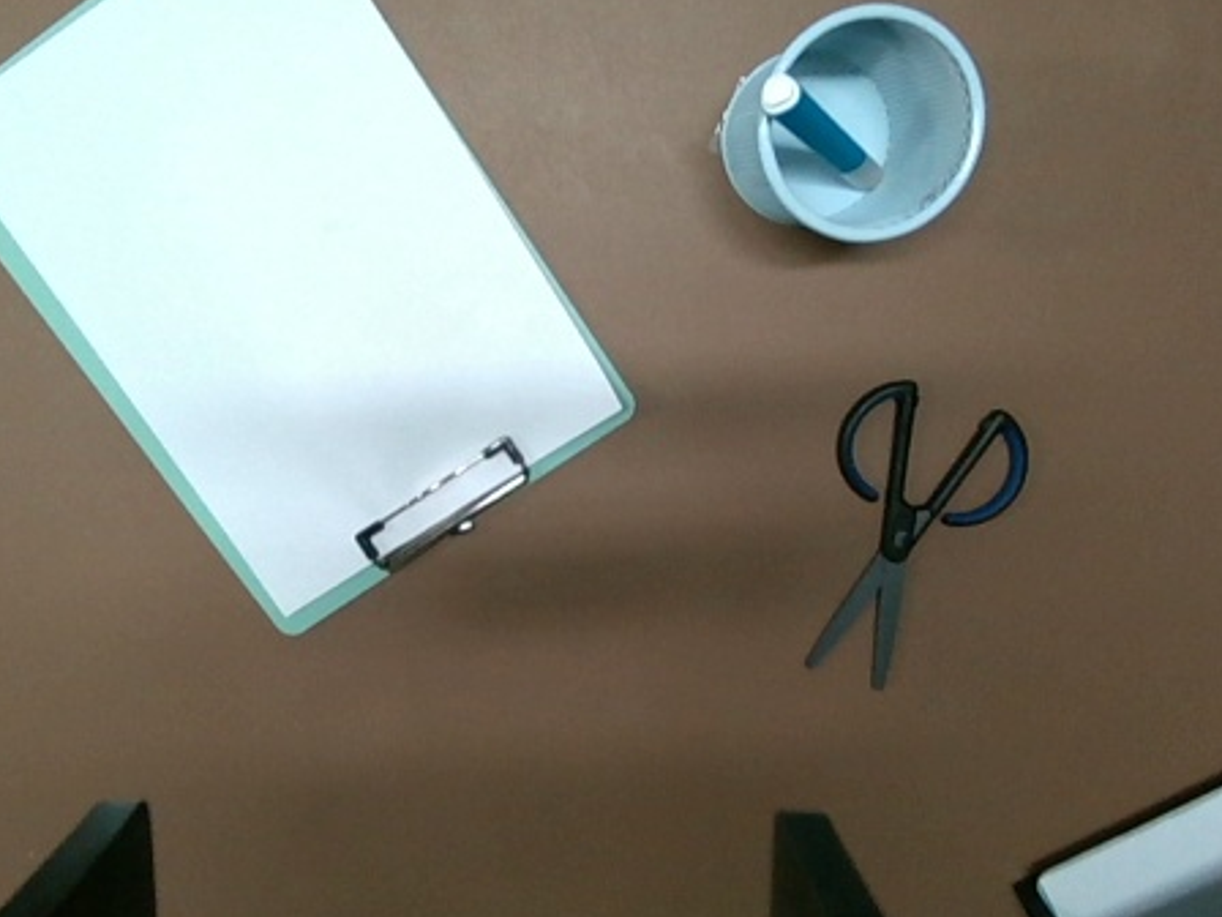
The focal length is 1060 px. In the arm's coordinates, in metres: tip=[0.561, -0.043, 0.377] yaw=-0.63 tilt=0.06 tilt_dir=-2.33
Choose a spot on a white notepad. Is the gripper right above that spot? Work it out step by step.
White notepad: at (216, 173)
Where the gripper would land: (517, 440)
Gap right in the image: about -0.144 m
Gap up in the image: about 0.134 m
Image right, in the arm's axes = (cos(yaw), sin(yaw)) = (cos(-0.63), sin(-0.63)) = (0.808, -0.589)
Image up, in the arm's axes = (-sin(yaw), cos(yaw)) = (0.589, 0.808)
Move = gap right * image right + gap up * image up = -0.144 * (0.808, -0.589) + 0.134 * (0.589, 0.808) = (-0.037, 0.193) m
Goal = tip + move = (0.561, -0.043) + (-0.037, 0.193) = (0.524, 0.150) m
Length of the move = sqrt((-0.037)^2 + 0.193^2) = 0.197 m
Lined up (within 0.02 m)? 0.197 >= 0.02, so no
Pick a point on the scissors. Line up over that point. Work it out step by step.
Scissors: at (906, 522)
Where the gripper would land: (517, 440)
Gap right in the image: about 0.198 m
Gap up in the image: about -0.045 m
Image right, in the arm's axes = (cos(yaw), sin(yaw)) = (cos(-0.63), sin(-0.63)) = (0.808, -0.589)
Image up, in the arm's axes = (-sin(yaw), cos(yaw)) = (0.589, 0.808)
Move = gap right * image right + gap up * image up = 0.198 * (0.808, -0.589) + (-0.045) * (0.589, 0.808) = (0.133, -0.153) m
Goal = tip + move = (0.561, -0.043) + (0.133, -0.153) = (0.694, -0.196) m
Length of the move = sqrt(0.133^2 + (-0.153)^2) = 0.203 m
Lined up before moving (within 0.02 m)? 0.203 >= 0.02, so no
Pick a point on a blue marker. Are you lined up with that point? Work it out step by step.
Blue marker: at (786, 99)
Where the gripper would land: (517, 440)
Gap right in the image: about 0.105 m
Gap up in the image: about 0.147 m
Image right, in the arm's axes = (cos(yaw), sin(yaw)) = (cos(-0.63), sin(-0.63)) = (0.808, -0.589)
Image up, in the arm's axes = (-sin(yaw), cos(yaw)) = (0.589, 0.808)
Move = gap right * image right + gap up * image up = 0.105 * (0.808, -0.589) + 0.147 * (0.589, 0.808) = (0.171, 0.057) m
Goal = tip + move = (0.561, -0.043) + (0.171, 0.057) = (0.732, 0.014) m
Length of the move = sqrt(0.171^2 + 0.057^2) = 0.180 m
Lined up (within 0.02 m)? 0.180 >= 0.02, so no
